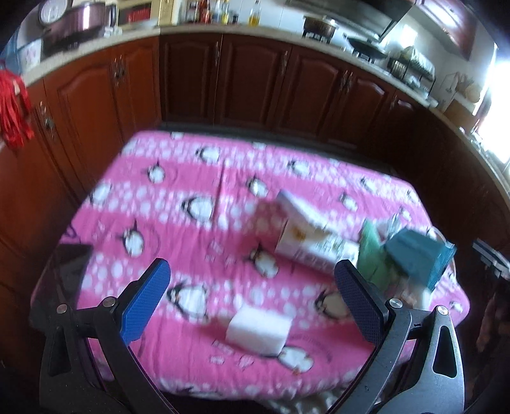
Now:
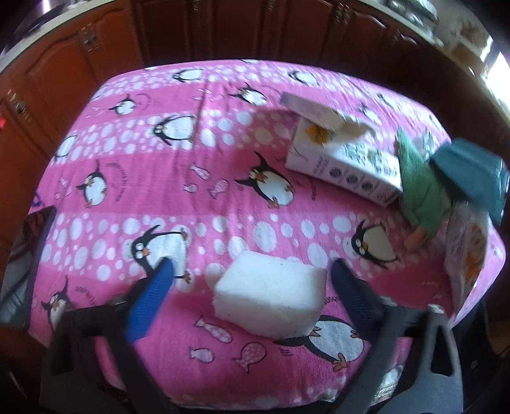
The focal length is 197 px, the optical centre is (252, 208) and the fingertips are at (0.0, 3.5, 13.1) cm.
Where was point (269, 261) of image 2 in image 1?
[258, 311]
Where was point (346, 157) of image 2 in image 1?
[316, 249]
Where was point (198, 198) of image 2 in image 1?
[214, 266]
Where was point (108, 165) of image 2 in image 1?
[145, 227]
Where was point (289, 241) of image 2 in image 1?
[272, 300]
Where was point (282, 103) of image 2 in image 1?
[279, 200]
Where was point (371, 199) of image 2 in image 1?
[333, 275]
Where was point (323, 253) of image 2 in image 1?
[294, 309]
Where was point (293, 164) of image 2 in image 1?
[280, 250]
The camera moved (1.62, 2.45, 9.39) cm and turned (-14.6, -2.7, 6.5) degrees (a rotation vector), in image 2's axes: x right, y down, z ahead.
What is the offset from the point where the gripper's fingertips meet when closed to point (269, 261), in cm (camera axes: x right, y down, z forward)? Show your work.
Same point in image 1: (258, 311)
Lens distortion: too large to triangulate
Estimated depth ≈ 11.5 cm
Right of the camera = (x - centre x) × depth / focal length = (269 - 252) × 11.5 / 197 = 1.0 cm
Down from the camera = (y - centre y) × depth / focal length = (261 - 208) × 11.5 / 197 = 3.1 cm
From the fingertips = (right, down, depth) - fingertips = (1.0, 3.1, 11.5) - (0.0, 3.5, 13.1) = (1.0, -0.4, -1.6) cm
Between the fingers? yes
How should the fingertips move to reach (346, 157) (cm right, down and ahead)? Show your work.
Same point in image 1: (316, 249)
Lens distortion: too large to triangulate
Estimated depth ≈ 15.3 cm
Right of the camera ≈ 8.1 cm
Down from the camera ≈ -4.4 cm
From the fingertips = (right, down, depth) - fingertips = (8.1, -4.4, 15.3) - (0.0, 3.5, 13.1) = (8.1, -7.9, 2.2) cm
Between the fingers? no
